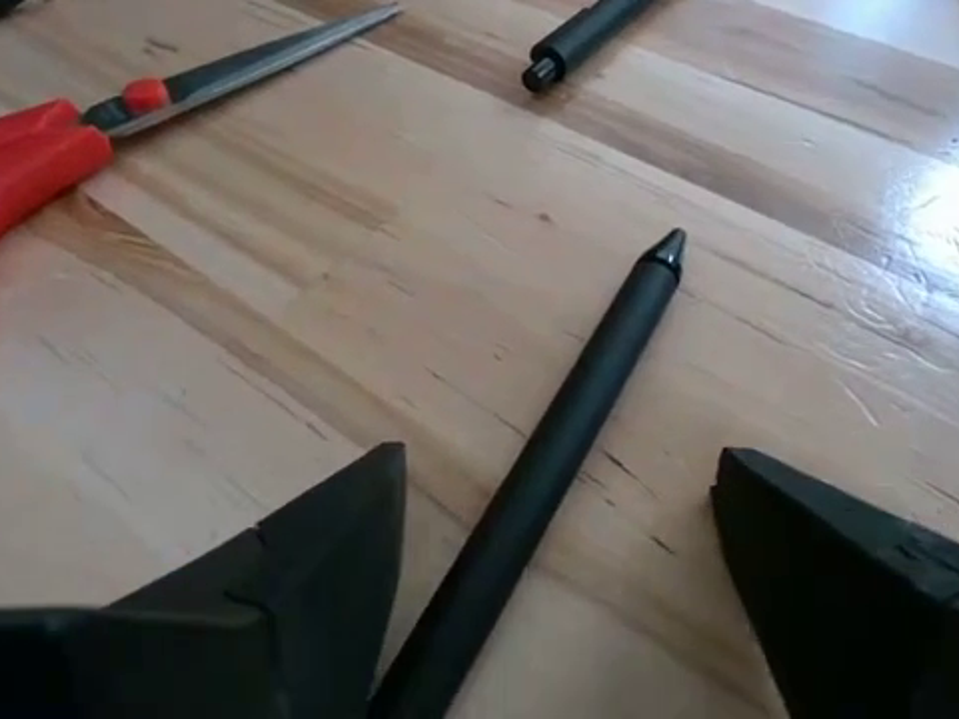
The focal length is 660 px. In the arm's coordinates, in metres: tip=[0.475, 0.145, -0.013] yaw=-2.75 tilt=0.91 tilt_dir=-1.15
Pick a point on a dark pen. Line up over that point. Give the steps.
Dark pen: at (552, 450)
Spot straight below the gripper: (569, 473)
Offset right in the image ≈ -0.003 m
Offset up in the image ≈ 0.003 m
Image right, in the arm's axes = (cos(yaw), sin(yaw)) = (cos(-2.75), sin(-2.75)) = (-0.924, -0.382)
Image up, in the arm's axes = (-sin(yaw), cos(yaw)) = (0.382, -0.924)
Move = offset right × image right + offset up × image up = -0.003 × (-0.924, -0.382) + 0.003 × (0.382, -0.924) = (0.004, -0.002) m
New position = tip + move = (0.475, 0.145) + (0.004, -0.002) = (0.479, 0.143) m
Distance to move = √(0.004² + (-0.002)²) = 0.004 m
Lined up before moving (within 0.02 m)? 0.004 < 0.02, so yes
